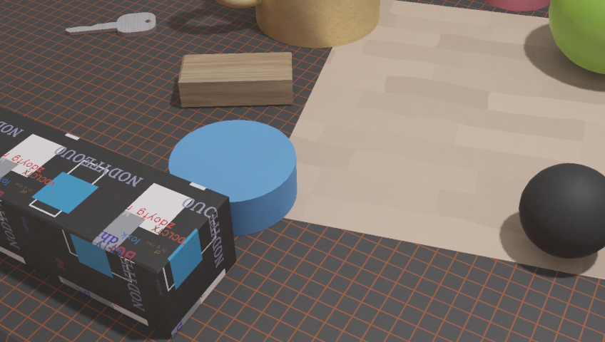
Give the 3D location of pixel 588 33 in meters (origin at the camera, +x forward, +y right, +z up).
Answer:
(0.367, 0.152, 0.073)

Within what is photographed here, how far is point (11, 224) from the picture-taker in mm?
280

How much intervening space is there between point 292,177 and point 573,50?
183mm

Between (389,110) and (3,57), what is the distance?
0.782 feet

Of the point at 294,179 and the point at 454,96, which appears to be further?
the point at 454,96

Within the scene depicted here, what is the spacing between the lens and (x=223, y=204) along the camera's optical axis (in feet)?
0.884

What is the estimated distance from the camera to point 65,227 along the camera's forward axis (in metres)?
0.259

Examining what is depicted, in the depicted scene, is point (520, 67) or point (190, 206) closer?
point (190, 206)

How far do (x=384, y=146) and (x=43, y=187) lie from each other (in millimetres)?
166

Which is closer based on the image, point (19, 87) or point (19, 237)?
point (19, 237)

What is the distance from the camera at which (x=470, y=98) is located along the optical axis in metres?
0.384

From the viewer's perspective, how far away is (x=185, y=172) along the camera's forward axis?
0.309m

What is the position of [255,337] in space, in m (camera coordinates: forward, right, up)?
(0.268, -0.018, -0.065)

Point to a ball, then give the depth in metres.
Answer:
[565, 210], 0.271 metres

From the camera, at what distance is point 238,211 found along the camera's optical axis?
0.298 metres

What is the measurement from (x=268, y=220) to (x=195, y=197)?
0.048 metres

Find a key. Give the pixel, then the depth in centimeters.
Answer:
(122, 25), 44.6 centimeters

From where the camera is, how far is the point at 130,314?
0.274 m

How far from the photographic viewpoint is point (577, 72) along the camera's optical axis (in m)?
0.402
